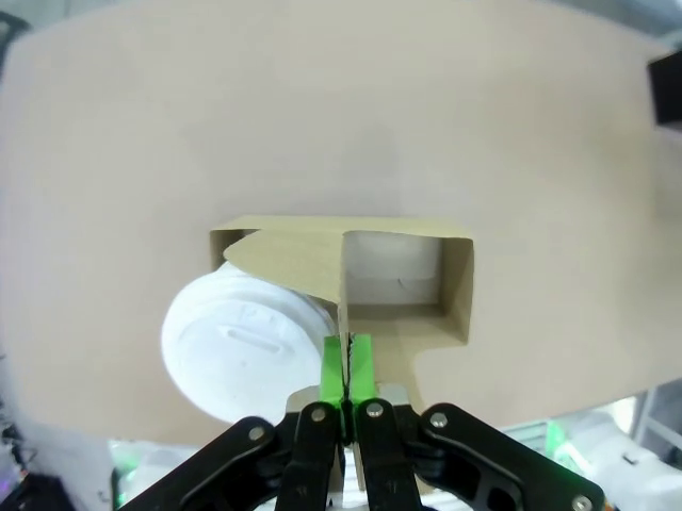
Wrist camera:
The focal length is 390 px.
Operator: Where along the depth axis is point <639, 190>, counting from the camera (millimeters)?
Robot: 440 mm
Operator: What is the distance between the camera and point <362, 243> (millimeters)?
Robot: 424 mm
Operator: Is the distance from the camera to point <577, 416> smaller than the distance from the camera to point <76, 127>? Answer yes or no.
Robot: no
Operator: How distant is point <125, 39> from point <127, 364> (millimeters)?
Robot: 424 mm
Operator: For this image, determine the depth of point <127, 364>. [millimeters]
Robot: 430 mm
